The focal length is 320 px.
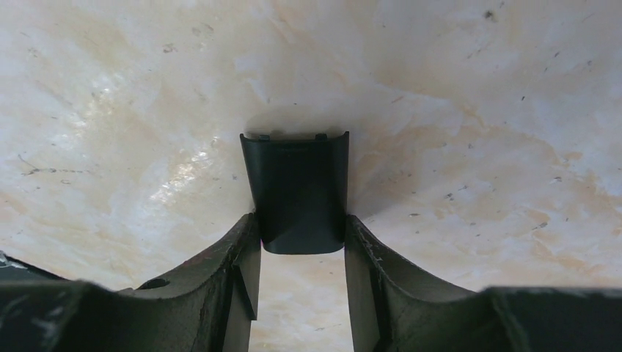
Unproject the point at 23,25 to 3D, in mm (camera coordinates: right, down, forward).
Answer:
(-87, -47, 96)

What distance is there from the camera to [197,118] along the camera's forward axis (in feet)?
0.38

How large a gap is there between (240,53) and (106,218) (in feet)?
0.38

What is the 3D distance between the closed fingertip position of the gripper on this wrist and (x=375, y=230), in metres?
0.04

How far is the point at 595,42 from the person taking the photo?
9.2 centimetres

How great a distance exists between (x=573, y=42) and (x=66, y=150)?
18.4cm

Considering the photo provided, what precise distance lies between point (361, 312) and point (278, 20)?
0.10 meters

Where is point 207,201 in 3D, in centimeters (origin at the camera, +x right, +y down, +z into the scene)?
(-4.8, 1.1, 14.6)

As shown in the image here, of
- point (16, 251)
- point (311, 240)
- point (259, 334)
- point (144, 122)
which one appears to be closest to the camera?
point (144, 122)

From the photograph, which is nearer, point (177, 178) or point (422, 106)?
point (422, 106)

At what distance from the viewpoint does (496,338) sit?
0.122 feet

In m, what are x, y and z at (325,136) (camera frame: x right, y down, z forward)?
(0.005, -0.016, 0.118)

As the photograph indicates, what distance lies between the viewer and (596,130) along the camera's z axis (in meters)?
0.11

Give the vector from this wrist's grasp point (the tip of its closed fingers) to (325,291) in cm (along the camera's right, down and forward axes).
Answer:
(1.3, 5.0, 4.9)

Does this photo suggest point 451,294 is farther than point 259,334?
No

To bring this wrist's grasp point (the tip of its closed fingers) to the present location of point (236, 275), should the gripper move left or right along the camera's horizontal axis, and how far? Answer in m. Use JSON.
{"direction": "left", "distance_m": 0.019}

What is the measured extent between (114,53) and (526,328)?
4.81 inches

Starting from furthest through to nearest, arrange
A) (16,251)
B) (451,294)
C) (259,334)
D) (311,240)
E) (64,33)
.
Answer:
1. (259,334)
2. (16,251)
3. (311,240)
4. (64,33)
5. (451,294)

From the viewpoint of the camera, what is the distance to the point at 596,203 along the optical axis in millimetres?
137

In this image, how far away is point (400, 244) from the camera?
0.16m

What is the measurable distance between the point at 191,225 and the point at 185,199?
0.064 feet

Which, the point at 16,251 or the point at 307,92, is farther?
the point at 16,251

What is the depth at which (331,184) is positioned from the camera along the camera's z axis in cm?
12.3

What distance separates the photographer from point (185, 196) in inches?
5.69

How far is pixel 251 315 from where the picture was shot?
0.12 m

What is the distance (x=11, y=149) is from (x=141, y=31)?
8.6 cm

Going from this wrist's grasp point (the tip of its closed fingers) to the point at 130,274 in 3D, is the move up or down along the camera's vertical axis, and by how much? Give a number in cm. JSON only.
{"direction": "down", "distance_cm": 3.9}
